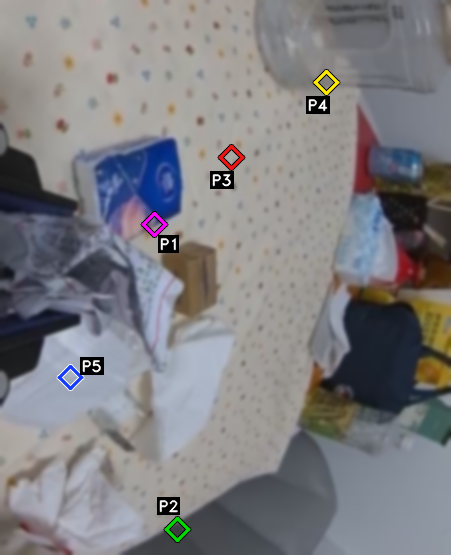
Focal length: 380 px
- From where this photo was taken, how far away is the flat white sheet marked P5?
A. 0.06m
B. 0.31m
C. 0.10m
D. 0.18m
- D
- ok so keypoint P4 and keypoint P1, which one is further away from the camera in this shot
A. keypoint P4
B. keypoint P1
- A
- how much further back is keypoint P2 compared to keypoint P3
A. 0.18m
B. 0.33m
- B
